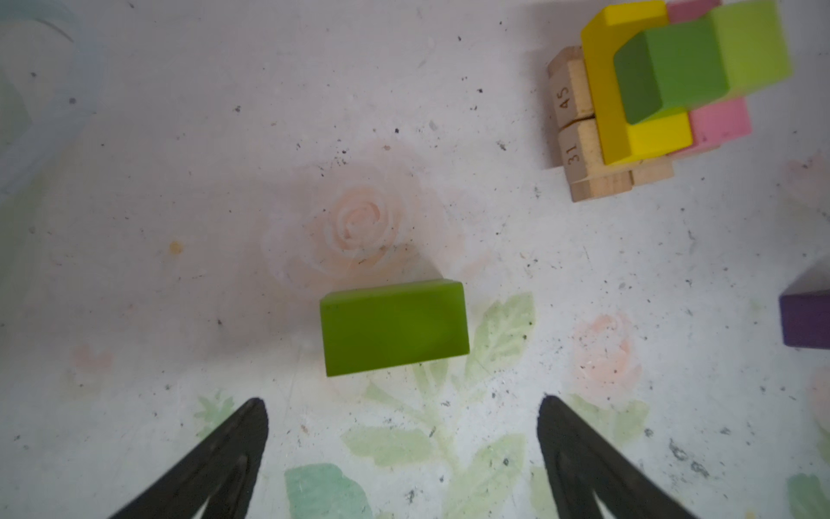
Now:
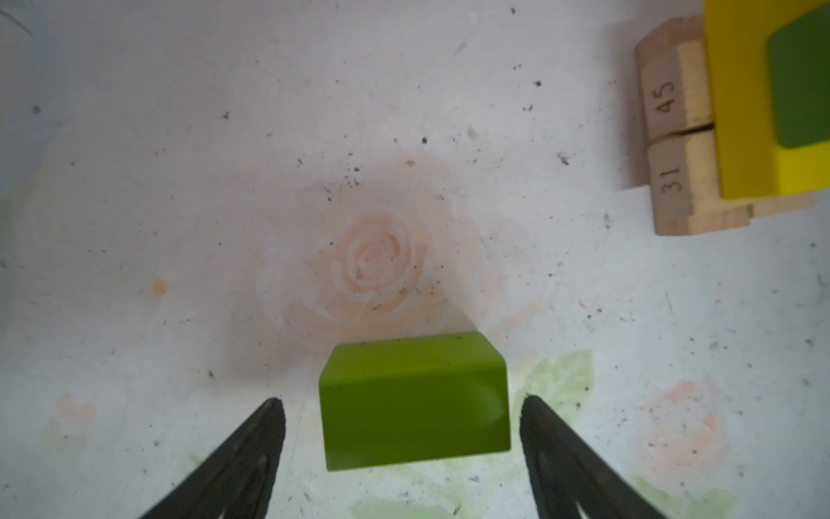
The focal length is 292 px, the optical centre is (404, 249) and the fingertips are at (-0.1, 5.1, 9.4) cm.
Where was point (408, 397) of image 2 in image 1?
[390, 314]
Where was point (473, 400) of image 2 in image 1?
[440, 314]
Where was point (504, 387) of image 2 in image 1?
[463, 304]
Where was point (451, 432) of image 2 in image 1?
[424, 341]
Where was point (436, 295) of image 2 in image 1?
[410, 251]
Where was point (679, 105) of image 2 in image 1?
[572, 102]
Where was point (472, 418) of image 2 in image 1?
[439, 329]
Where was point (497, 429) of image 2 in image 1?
[459, 337]
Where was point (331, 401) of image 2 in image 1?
[330, 319]
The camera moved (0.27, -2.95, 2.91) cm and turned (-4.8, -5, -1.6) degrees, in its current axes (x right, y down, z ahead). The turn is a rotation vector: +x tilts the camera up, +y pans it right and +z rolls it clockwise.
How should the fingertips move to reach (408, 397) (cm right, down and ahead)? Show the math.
In image 1: (390, 314)
Lens distortion: small
Corrected for the turn = (390, 314) rotated by (4.8, 5, 1.6) degrees = (414, 289)
Disparity in y = 289 − 397 = -108 px
Pixels from centre = 289 − 249 = 40 px
Depth = (focal length × move down − pixels from centre × move ahead) ÷ disparity = (292 × (-2.95) − 40 × 2.91) ÷ (-108) = (-861.4 − 116.4) ÷ (-108) = -977.8 ÷ (-108) = 9.1 cm
Right of the camera ≈ 0.1 cm
Down from the camera ≈ 4.3 cm
Offset = (right, down, depth) − fingertips = (0.1, 4.3, 9.1) − (-0.1, 5.1, 9.4) = (0.2, -0.8, -0.3) cm
If I closed now, would that point be between the fingertips? yes
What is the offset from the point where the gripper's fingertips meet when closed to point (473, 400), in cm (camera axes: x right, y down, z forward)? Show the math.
In image 1: (440, 314)
Lens distortion: small
Corrected for the turn = (440, 314) rotated by (4.8, 5, 1.6) degrees = (464, 291)
Disparity in y = 291 − 400 = -109 px
Pixels from centre = 291 − 249 = 42 px
Depth = (focal length × move down − pixels from centre × move ahead) ÷ disparity = (292 × (-2.95) − 42 × 2.91) ÷ (-109) = (-861.4 − 122.22) ÷ (-109) = -983.62 ÷ (-109) = 9.0 cm
Right of the camera ≈ 2.1 cm
Down from the camera ≈ 4.4 cm
Offset = (right, down, depth) − fingertips = (2.1, 4.4, 9.0) − (-0.1, 5.1, 9.4) = (2.2, -0.7, -0.4) cm
If I closed now, would that point be between the fingertips? maybe
